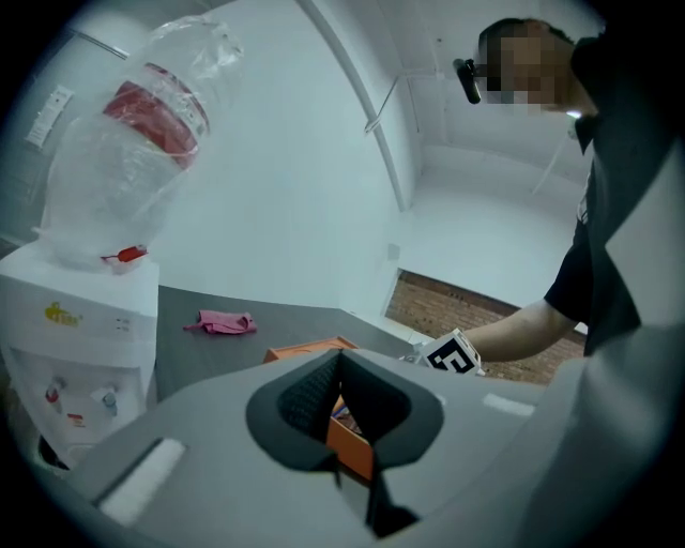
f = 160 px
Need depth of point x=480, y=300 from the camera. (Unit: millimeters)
1391
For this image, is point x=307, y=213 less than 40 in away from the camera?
yes
